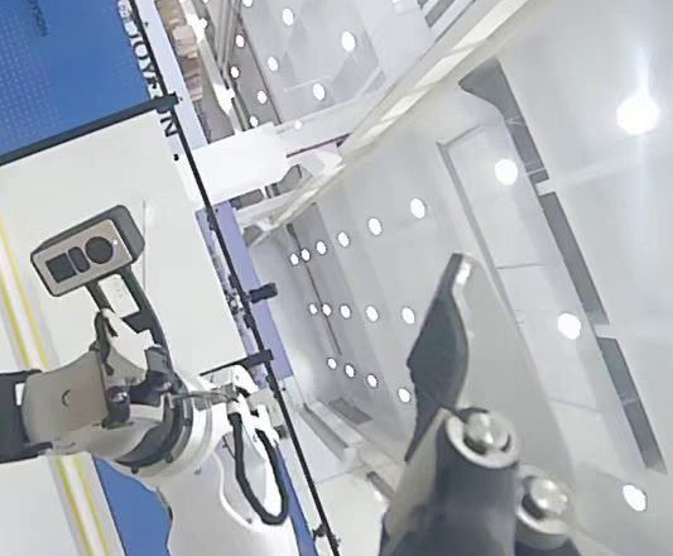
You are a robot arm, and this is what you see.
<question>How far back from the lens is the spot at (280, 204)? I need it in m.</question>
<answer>Its depth is about 6.724 meters.</answer>
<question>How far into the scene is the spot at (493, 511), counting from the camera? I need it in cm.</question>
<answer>Its depth is about 8.0 centimeters.</answer>
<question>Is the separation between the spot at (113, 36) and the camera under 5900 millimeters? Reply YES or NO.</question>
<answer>YES</answer>
